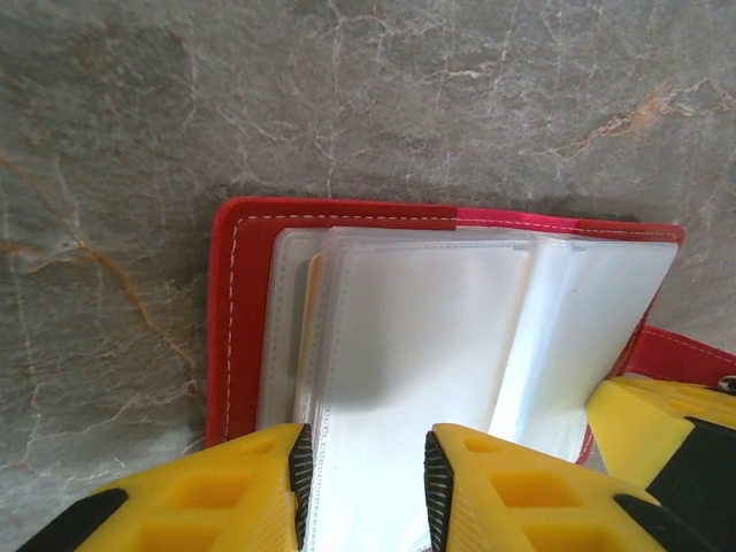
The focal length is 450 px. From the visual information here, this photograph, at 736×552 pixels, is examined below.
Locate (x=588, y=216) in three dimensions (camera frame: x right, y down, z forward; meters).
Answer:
(0.070, -0.019, 0.140)

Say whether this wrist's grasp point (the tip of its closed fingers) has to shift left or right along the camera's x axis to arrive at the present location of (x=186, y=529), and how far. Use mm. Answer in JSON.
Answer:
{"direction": "left", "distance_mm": 24}

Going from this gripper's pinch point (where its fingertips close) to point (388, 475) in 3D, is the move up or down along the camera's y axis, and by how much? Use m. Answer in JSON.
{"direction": "down", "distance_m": 0.020}

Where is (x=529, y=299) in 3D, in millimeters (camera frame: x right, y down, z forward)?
(47, 6, 128)

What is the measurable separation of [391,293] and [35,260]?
6.7 centimetres

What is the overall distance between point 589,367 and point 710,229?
0.082 meters

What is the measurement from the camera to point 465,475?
0.068 m

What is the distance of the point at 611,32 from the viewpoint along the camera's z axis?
119 mm

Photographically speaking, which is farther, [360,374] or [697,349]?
[697,349]

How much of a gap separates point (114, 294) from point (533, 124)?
0.343ft

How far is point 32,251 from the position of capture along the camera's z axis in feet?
0.239

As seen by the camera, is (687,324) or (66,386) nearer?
(66,386)

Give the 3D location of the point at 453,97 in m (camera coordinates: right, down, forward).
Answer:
(0.021, -0.041, 0.102)

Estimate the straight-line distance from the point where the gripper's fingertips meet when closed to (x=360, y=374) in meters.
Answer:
0.017

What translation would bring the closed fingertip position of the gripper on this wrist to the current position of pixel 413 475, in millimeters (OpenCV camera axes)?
(13, 22, 36)

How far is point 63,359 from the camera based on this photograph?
8.1 centimetres

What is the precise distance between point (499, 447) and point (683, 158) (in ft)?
0.449

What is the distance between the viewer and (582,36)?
114 mm

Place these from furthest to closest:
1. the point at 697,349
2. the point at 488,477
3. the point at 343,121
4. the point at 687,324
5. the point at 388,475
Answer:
the point at 687,324
the point at 697,349
the point at 388,475
the point at 343,121
the point at 488,477

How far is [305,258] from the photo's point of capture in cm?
9.3

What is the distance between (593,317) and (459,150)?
0.259 ft

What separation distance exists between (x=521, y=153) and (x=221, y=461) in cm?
10.0

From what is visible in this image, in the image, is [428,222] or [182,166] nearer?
[182,166]

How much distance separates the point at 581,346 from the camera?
0.151 metres

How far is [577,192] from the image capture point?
0.438 feet

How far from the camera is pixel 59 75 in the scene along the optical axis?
67mm

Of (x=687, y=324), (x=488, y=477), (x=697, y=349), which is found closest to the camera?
(x=488, y=477)
